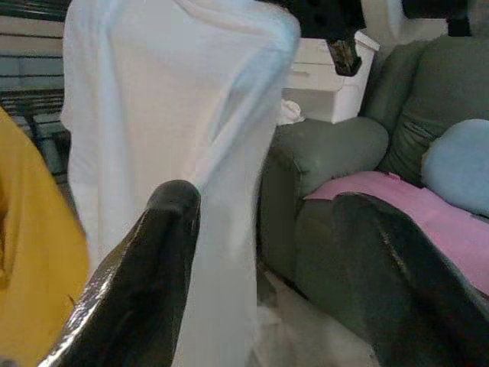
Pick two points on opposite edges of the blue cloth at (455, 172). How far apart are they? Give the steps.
Real size ≈ 24.5 cm
Opposite edges: (455, 125), (455, 206)
Apparent size = 206 − 125 = 81 px
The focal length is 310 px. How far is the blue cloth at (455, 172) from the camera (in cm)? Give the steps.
Distance = focal length × real size ÷ apparent size = 310 × 24.5 ÷ 81 = 93.8 cm
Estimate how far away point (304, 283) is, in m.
0.921
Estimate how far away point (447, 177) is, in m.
0.916
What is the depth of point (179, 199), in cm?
8.3
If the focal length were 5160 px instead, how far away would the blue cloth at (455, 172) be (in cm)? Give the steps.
Distance = focal length × real size ÷ apparent size = 5160 × 24.5 ÷ 81 = 1560.7 cm
